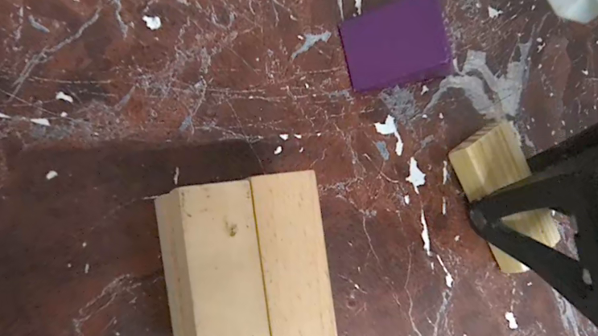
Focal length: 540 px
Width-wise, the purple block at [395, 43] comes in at 1.6 inches.
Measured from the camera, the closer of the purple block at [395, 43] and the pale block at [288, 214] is the pale block.
